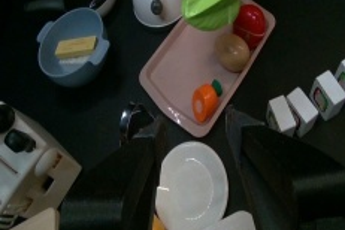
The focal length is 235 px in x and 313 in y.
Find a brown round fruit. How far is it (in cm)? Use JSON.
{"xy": [235, 51], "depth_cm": 34.3}
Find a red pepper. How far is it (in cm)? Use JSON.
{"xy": [253, 20], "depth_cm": 35.7}
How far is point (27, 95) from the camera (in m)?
0.388
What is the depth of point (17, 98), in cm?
38.8
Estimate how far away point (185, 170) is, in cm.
30.2
